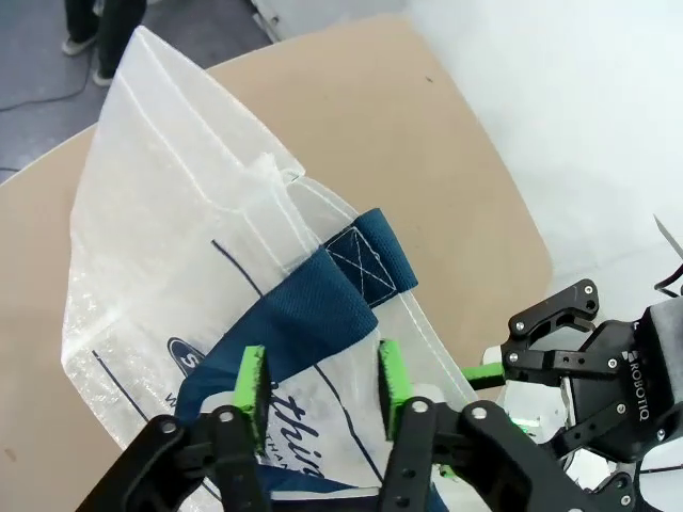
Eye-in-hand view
The camera sees point (451, 15) at a depth of 947 millimeters.
The camera sees point (133, 428) at a depth of 273 millimeters.
The camera sees point (539, 90) at a depth of 936 millimeters.
The camera sees point (53, 54) at a depth of 949 millimeters.
The camera sees point (456, 219) at a depth of 560 millimeters.
The camera sees point (507, 192) at a depth of 664 millimeters.
In this image, the depth of point (626, 264) is roughly 1043 millimeters.
A string stretched from point (133, 428) to point (53, 54) would measure 1477 millimeters.
